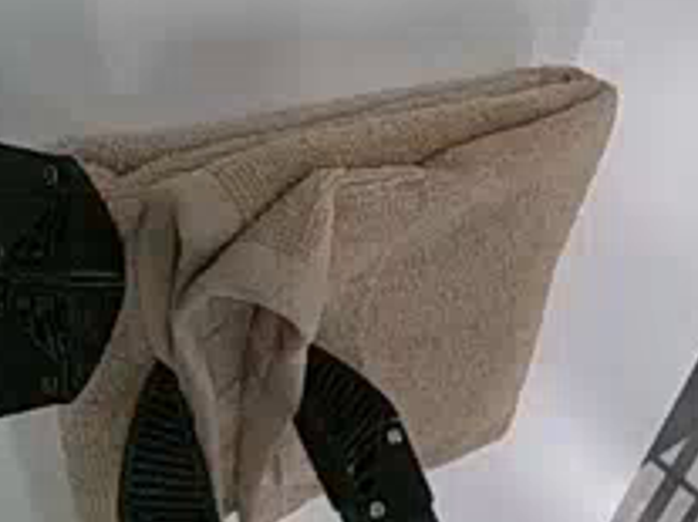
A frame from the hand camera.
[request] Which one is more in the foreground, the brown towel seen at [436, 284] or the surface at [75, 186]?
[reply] the surface at [75, 186]
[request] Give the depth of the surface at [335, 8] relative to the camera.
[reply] 22.3 cm
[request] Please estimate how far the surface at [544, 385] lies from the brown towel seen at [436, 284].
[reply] 20.8 cm
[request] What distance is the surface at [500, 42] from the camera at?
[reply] 27.2 cm
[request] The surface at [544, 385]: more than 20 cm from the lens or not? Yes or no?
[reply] yes
